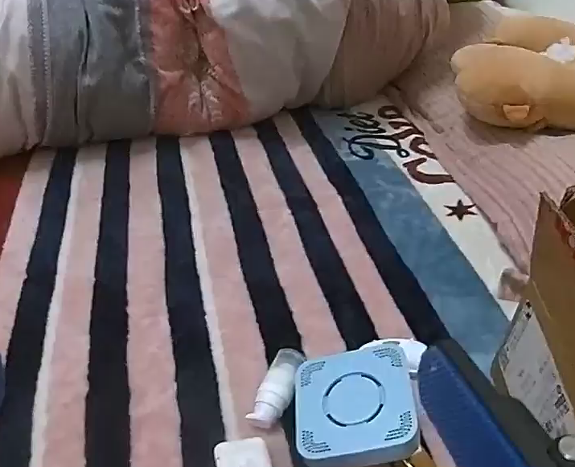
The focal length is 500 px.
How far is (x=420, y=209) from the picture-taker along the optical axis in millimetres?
550

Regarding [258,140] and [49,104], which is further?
[258,140]

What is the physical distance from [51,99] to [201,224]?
24.2 centimetres

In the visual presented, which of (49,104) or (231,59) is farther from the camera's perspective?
(231,59)

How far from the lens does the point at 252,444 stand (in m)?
0.304

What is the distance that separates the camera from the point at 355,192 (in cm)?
57.4

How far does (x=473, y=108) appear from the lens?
0.558m

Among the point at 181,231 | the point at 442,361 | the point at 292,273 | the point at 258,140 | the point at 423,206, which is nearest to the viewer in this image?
the point at 442,361

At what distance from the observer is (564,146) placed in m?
0.505

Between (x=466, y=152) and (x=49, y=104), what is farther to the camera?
(x=466, y=152)

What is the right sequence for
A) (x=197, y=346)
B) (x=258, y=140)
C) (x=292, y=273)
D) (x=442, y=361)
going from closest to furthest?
(x=442, y=361) → (x=197, y=346) → (x=292, y=273) → (x=258, y=140)

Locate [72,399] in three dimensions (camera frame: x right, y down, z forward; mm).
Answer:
(-153, 126, 325)

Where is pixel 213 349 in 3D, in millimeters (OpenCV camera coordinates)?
(-57, 92, 381)

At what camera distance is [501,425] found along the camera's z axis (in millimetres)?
83

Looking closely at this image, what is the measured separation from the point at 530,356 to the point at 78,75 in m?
0.541

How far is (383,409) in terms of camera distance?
0.303 meters

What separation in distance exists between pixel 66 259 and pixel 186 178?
0.605 feet

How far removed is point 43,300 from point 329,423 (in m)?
0.271

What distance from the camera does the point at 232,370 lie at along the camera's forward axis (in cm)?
36.7

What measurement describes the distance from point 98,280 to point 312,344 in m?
0.202

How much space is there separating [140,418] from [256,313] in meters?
0.136

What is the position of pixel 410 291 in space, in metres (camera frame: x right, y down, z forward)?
(0.115, 0.054, 0.450)

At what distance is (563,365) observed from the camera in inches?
10.22
